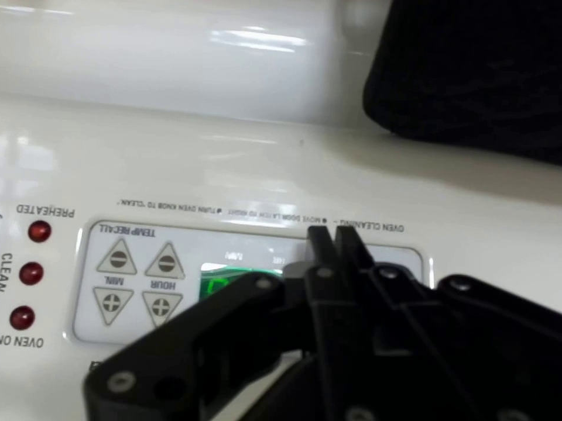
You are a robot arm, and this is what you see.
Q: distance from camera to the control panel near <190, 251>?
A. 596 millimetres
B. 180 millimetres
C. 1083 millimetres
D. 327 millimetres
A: B.
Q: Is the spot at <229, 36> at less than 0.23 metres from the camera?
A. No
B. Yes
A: A.
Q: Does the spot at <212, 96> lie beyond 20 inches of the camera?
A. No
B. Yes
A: A.
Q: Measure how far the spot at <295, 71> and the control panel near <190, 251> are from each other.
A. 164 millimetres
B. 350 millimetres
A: A.
